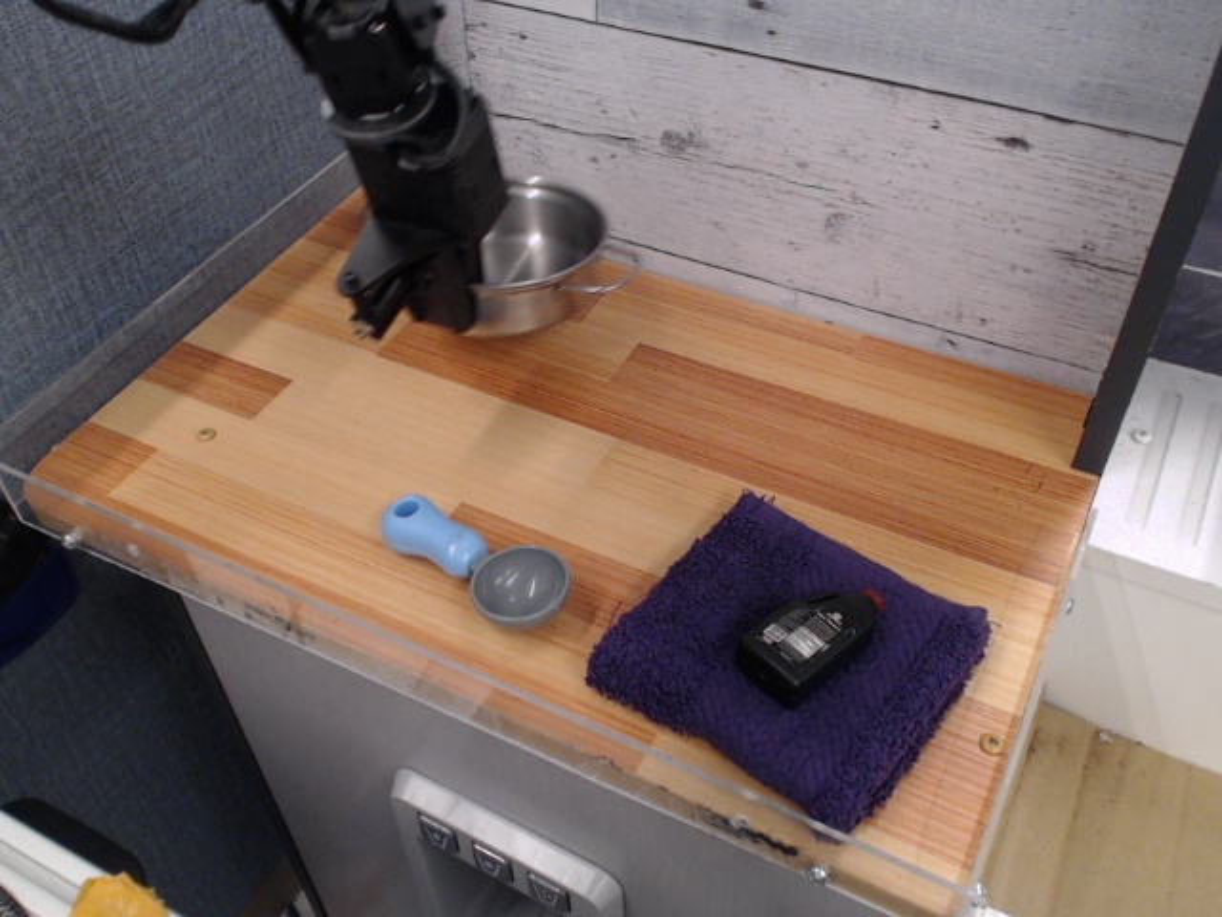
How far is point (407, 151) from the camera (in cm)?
40.0
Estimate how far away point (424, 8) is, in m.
0.387
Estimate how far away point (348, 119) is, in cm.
39.9
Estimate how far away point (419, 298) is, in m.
0.477
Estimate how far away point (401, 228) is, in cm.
43.1
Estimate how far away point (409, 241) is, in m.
0.426
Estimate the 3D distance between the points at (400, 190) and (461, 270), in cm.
6.7
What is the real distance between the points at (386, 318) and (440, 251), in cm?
3.3
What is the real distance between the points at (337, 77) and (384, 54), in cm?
2.0
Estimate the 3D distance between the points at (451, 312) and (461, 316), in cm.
0.8
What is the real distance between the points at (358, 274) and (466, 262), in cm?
6.6
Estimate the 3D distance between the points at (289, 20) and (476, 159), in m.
0.075
